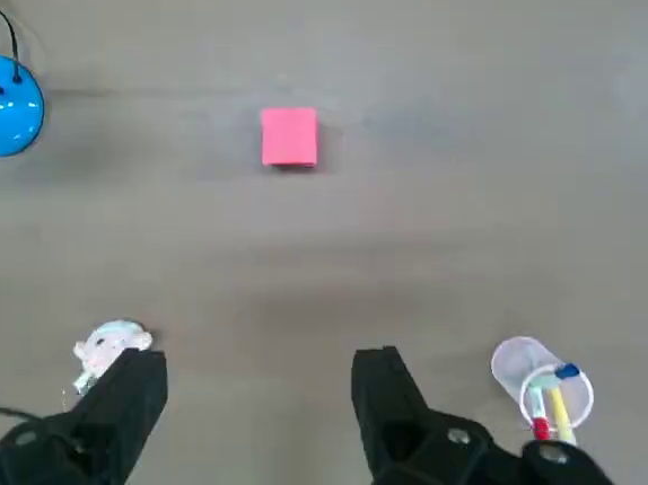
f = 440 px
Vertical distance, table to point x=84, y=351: 61 mm
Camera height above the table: 612 mm
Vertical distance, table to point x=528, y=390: 91 mm
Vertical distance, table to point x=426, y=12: 0 mm
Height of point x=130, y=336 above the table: 48 mm
